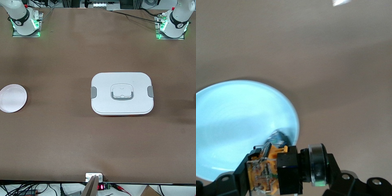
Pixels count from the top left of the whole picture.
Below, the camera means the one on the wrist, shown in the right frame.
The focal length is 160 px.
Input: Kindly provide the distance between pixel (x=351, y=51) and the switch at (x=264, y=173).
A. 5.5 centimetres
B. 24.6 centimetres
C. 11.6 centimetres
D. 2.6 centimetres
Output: B. 24.6 centimetres
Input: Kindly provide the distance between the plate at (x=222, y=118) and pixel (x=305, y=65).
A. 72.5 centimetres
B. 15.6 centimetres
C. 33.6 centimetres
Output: B. 15.6 centimetres
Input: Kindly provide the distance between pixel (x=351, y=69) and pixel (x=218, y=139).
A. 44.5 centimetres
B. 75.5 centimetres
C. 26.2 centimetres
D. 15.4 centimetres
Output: C. 26.2 centimetres
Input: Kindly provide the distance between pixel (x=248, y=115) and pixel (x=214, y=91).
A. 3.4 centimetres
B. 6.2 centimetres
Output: B. 6.2 centimetres
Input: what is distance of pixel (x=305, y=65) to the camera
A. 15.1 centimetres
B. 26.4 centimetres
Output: B. 26.4 centimetres
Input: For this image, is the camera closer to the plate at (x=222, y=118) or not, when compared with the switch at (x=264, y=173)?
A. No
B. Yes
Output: A. No
